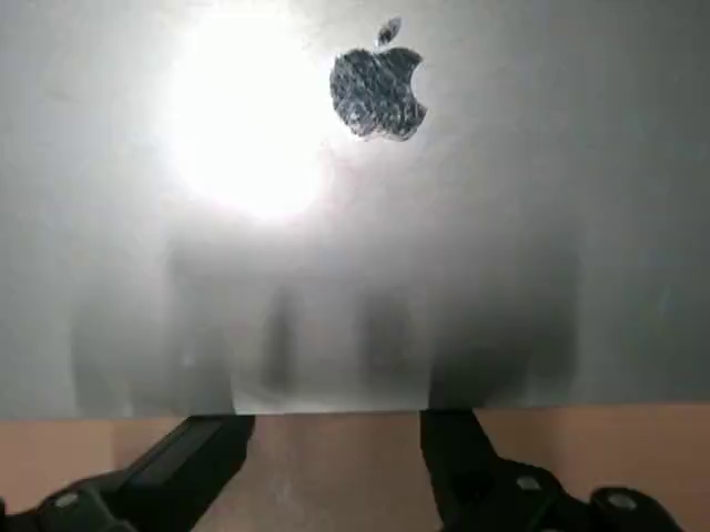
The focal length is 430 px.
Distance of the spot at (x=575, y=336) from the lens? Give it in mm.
123 mm.
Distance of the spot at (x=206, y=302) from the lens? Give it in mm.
124 mm.
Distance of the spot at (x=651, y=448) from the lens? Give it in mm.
148 mm.
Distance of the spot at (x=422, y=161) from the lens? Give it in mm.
113 mm.
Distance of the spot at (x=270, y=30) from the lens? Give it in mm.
108 mm.
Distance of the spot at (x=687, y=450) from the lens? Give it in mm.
148 mm.
